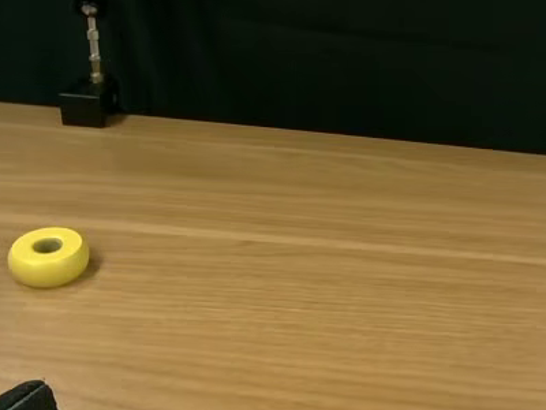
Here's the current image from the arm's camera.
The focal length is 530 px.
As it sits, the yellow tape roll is 0.8 inches tall.
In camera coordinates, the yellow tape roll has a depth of 13.3 inches.
